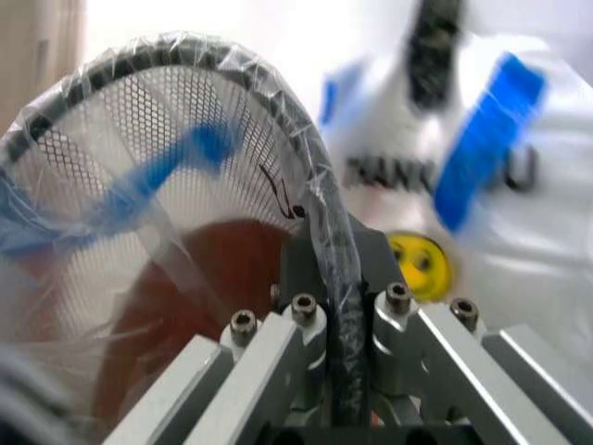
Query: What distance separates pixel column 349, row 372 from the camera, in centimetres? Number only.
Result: 9.6
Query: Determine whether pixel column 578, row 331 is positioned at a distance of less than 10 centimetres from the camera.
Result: No.
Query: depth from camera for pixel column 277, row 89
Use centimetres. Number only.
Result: 11.4
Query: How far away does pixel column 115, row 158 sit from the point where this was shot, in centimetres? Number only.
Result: 16.7
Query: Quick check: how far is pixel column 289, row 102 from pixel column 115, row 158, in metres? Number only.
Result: 0.111
